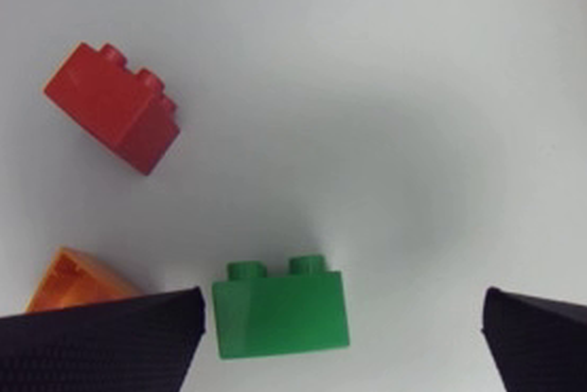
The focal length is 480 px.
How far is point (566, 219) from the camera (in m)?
0.16
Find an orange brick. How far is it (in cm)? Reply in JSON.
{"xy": [79, 282], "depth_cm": 12.9}
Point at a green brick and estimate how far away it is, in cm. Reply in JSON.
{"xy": [276, 310], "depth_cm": 11.0}
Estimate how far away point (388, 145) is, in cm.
15.7
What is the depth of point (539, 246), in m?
0.15
